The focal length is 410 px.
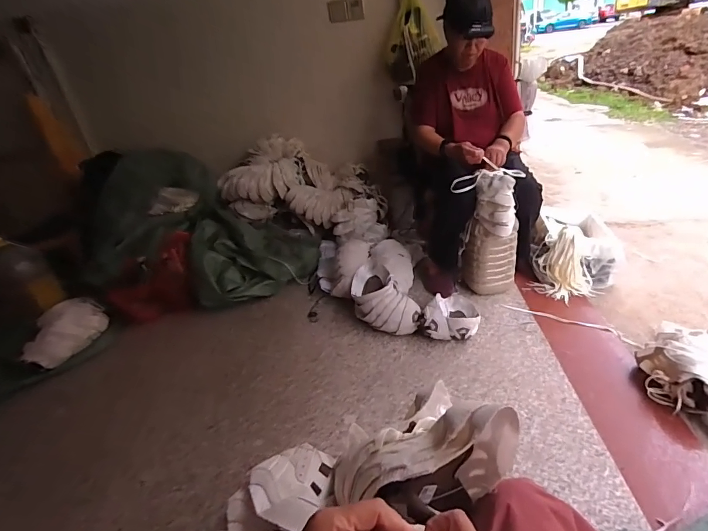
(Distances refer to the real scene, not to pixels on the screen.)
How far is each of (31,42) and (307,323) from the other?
1.75 metres

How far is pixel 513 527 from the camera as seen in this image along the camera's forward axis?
16.21 inches

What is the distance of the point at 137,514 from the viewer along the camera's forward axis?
0.98 m

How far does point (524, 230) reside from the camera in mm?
1418

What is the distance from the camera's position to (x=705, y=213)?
81.95 inches

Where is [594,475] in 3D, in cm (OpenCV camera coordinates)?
(53.9, 47.1, 86.4)

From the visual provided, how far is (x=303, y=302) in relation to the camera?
1.62 m

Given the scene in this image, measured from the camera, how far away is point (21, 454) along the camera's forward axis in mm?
1181

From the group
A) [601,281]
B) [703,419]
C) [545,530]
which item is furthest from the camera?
[601,281]

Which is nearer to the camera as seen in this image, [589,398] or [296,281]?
[589,398]

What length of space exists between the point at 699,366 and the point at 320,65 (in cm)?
198.1

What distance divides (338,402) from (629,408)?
0.78 m

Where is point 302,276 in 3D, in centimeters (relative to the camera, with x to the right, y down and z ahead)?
(-21.1, 4.7, 176.1)

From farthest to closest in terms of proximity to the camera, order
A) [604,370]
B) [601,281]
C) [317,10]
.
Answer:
[317,10]
[601,281]
[604,370]

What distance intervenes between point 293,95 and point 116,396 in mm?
1549

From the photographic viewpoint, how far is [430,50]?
177.4 centimetres

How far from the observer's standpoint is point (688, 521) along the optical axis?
740 mm

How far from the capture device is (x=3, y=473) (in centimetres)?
117.8

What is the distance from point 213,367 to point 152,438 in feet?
0.82

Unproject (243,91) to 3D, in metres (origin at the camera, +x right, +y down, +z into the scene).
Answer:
(-0.516, -0.829, 2.003)

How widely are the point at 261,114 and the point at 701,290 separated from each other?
2.08 metres

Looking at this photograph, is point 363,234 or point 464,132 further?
point 363,234

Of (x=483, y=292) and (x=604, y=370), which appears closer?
(x=604, y=370)
